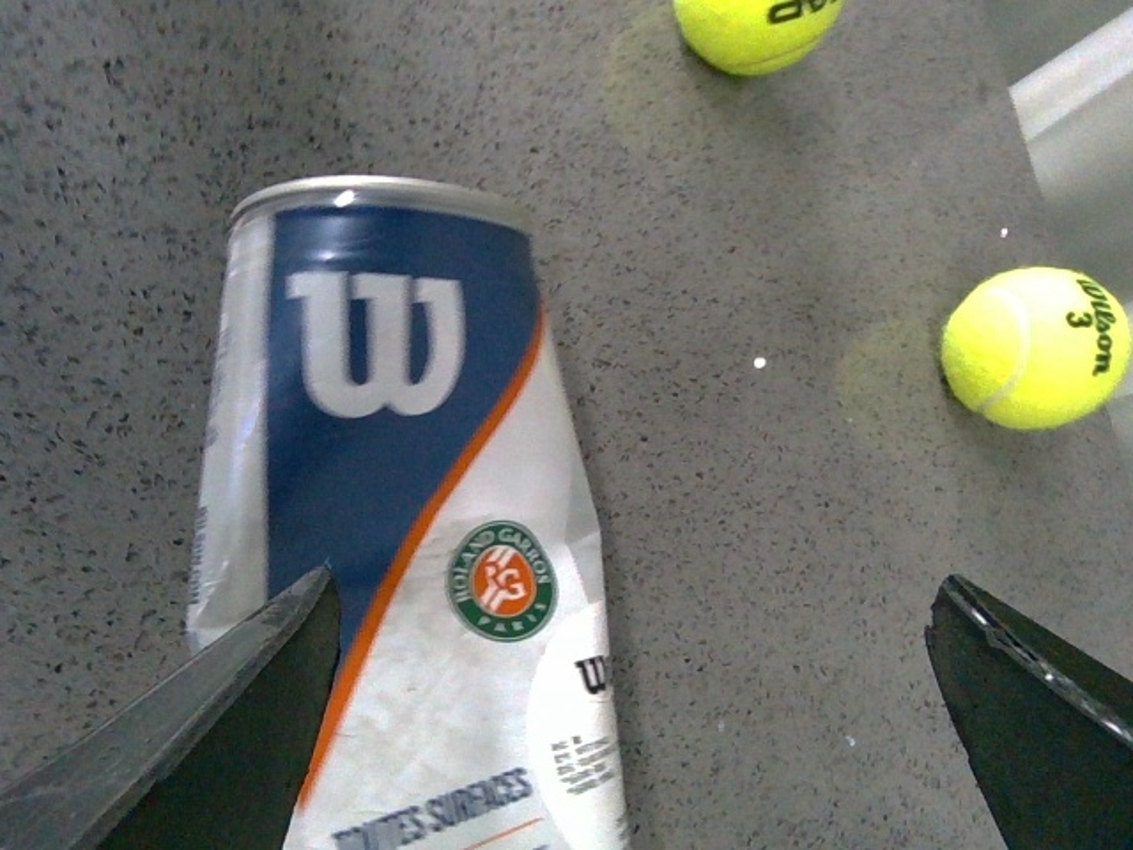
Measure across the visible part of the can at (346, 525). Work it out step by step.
Actual span: about 9.7 cm
Opposite edges: (195, 540), (591, 501)
Apparent span = sqrt((591 - 195)^2 + (540 - 501)^2) = 398 px
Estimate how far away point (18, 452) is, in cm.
17.2
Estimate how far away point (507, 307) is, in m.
0.176
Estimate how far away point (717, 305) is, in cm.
27.8
